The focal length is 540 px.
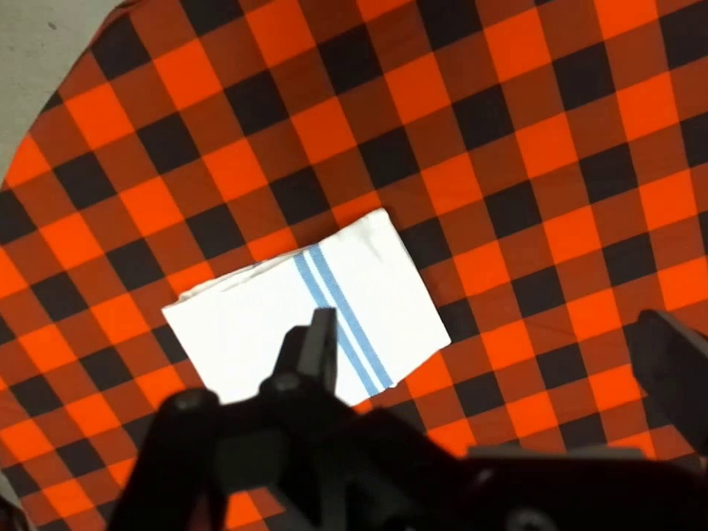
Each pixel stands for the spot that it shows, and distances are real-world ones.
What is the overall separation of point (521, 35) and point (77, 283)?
42.6cm

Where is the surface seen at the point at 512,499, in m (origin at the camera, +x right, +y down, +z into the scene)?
(0.023, 0.034, 0.077)

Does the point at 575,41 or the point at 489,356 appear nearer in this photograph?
the point at 575,41

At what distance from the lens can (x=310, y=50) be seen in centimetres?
41.0

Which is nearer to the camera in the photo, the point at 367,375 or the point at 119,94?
the point at 119,94

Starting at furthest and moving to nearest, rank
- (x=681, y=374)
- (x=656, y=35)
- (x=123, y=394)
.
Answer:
1. (x=123, y=394)
2. (x=656, y=35)
3. (x=681, y=374)

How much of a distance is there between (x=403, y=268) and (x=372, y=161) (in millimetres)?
95

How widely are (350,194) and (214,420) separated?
0.35m

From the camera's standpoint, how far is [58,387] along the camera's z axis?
1.766 ft

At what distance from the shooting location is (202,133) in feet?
1.44

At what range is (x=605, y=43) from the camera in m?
0.39

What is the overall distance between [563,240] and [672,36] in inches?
6.71

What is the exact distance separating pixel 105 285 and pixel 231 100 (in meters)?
0.20

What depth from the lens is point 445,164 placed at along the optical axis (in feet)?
1.43

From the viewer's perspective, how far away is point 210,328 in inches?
19.23

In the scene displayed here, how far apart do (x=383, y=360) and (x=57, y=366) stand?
1.017 feet

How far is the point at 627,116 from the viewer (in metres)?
0.41

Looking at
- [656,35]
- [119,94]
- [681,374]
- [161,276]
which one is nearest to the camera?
[681,374]

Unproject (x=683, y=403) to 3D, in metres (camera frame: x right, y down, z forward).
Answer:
(0.083, 0.035, 0.132)

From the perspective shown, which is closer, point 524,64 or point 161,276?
point 524,64

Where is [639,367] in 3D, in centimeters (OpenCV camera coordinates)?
(8.4, 3.0, 15.4)

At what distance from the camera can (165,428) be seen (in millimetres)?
103

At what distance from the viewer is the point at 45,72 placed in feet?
3.86
